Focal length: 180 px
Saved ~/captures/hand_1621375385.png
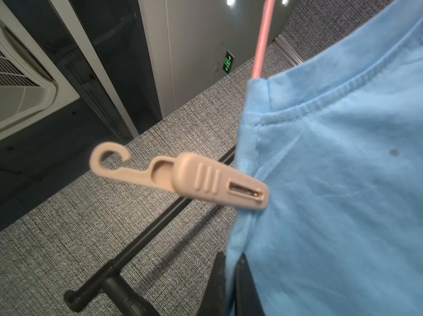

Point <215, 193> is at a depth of 82mm.
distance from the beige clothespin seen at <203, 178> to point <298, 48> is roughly 844mm
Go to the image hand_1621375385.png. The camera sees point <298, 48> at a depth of 708mm.
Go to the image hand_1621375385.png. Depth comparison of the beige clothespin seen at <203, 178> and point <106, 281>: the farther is point <106, 281>.
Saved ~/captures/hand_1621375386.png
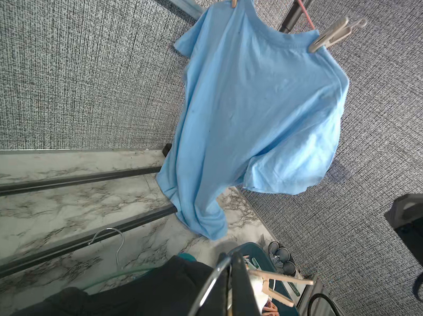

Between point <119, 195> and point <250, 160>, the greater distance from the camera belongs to point <119, 195>.
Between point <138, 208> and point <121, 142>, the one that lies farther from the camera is point <121, 142>.
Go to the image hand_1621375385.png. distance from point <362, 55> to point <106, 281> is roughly 337mm
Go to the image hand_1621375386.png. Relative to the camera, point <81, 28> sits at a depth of 422mm.
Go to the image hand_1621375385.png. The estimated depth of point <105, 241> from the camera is 469mm.
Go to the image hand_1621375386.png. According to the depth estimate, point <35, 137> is 508mm from the camera.
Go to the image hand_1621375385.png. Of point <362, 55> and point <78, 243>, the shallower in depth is point <362, 55>.
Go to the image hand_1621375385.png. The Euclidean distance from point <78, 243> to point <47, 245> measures 60mm.
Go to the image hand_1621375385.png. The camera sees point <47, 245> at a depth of 445mm.
